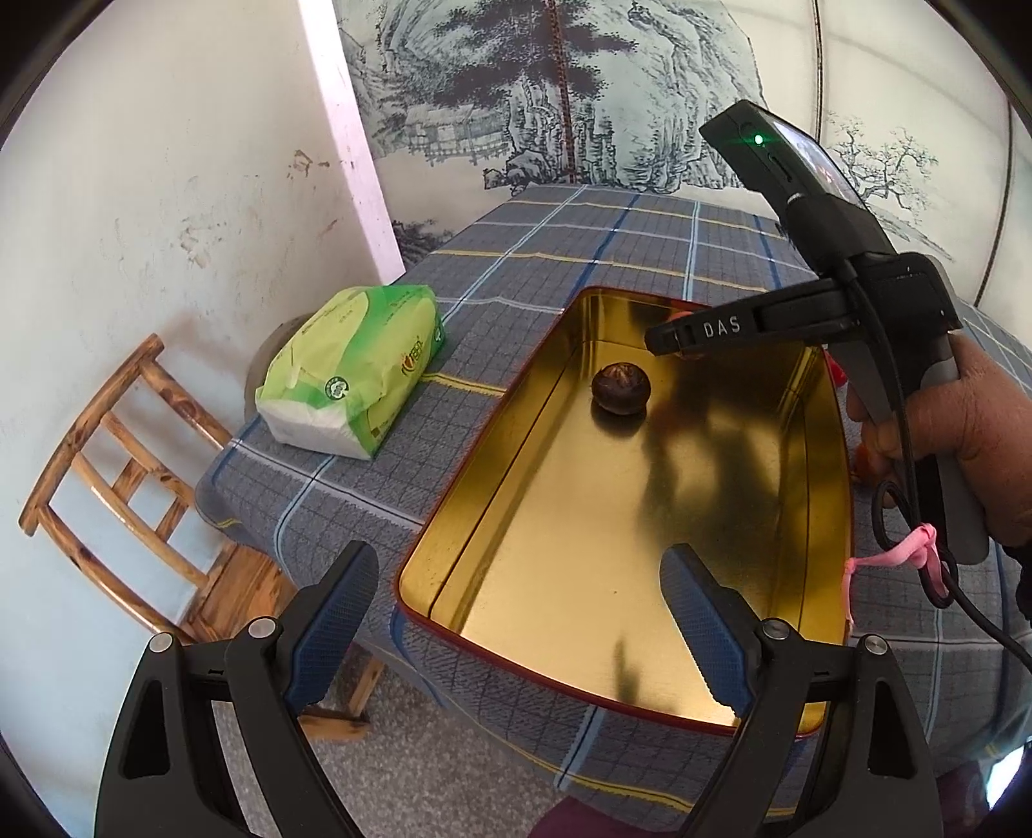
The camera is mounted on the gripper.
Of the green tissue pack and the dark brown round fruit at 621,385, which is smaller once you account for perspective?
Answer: dark brown round fruit
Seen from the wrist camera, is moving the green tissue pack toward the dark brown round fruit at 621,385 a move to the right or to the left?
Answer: right
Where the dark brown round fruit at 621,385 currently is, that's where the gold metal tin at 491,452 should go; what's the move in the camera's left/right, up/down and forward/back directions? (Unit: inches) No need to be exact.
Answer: 3 to the right, then 2 up, then 1 forward
